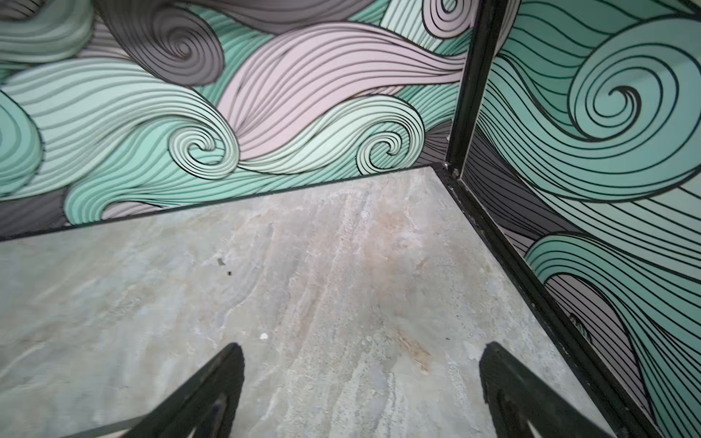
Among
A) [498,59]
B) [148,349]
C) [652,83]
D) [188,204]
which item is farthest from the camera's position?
[188,204]

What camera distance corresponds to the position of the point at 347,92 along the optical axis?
42.2 centimetres

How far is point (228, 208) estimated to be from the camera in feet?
1.460

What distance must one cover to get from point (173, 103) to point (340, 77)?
26.6cm

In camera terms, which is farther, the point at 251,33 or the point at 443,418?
the point at 251,33

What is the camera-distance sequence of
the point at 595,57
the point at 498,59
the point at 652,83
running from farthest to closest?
the point at 498,59 → the point at 595,57 → the point at 652,83

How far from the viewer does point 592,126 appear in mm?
273

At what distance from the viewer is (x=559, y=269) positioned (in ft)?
1.113

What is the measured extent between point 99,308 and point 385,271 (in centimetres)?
38.2

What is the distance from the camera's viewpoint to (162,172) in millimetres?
445

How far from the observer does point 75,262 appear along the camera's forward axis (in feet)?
1.241

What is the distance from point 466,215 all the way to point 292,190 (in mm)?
320

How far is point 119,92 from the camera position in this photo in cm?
36.2

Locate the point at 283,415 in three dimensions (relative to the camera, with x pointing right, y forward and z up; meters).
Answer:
(-0.074, 0.237, -0.181)

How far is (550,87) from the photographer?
0.312 meters

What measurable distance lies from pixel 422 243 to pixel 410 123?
234mm

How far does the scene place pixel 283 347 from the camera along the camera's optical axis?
0.279 metres

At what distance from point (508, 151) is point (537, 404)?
41.2 cm

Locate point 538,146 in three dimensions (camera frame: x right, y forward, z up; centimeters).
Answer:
(24.7, 34.3, 9.0)

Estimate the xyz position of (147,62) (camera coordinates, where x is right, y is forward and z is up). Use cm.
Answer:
(-30.0, 34.6, 20.2)

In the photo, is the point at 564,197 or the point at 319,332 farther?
the point at 564,197

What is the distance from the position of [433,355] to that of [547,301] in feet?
0.659

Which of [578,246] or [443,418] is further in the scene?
[578,246]
